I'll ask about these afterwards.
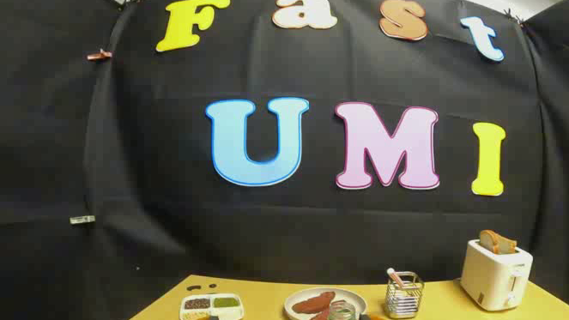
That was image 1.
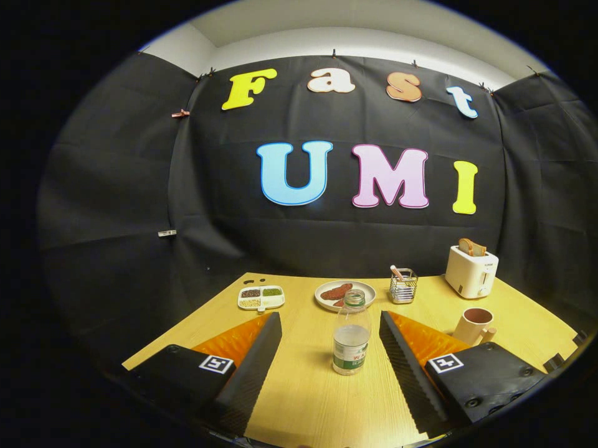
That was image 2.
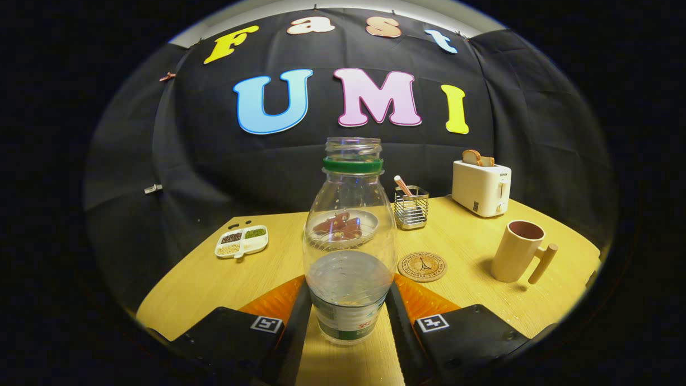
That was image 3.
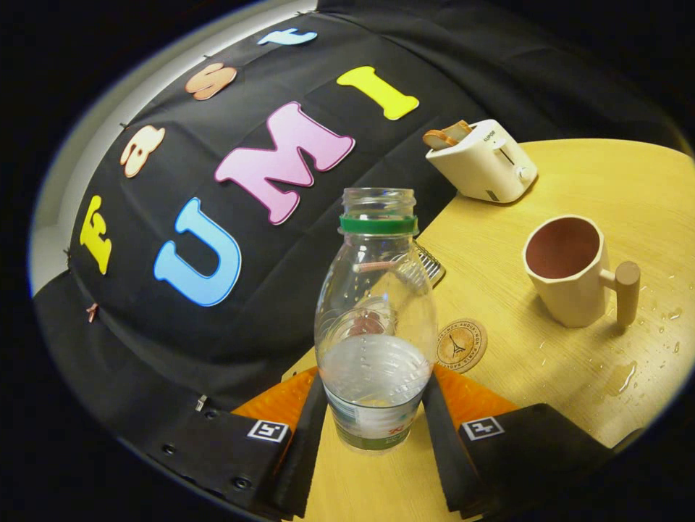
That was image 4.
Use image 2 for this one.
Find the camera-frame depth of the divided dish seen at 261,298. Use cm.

62.9 cm

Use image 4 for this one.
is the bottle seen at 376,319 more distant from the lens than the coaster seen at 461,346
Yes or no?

No

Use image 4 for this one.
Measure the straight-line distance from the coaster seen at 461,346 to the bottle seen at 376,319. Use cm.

26.7 cm

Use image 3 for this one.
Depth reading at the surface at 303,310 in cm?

9.2 cm

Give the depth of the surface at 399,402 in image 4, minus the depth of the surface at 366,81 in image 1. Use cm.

-80.3 cm

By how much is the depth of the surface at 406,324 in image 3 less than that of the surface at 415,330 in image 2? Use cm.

2.8 cm

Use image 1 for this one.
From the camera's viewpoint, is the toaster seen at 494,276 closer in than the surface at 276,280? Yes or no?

Yes

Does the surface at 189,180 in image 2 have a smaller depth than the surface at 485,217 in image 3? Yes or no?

No

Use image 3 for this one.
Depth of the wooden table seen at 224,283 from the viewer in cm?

27.0 cm

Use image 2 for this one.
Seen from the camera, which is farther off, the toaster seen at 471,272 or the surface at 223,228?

The surface at 223,228

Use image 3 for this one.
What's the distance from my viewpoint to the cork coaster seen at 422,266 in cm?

28.8 cm

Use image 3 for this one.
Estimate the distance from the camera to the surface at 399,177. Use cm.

37.9 cm

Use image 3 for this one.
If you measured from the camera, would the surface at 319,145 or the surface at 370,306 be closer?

The surface at 370,306

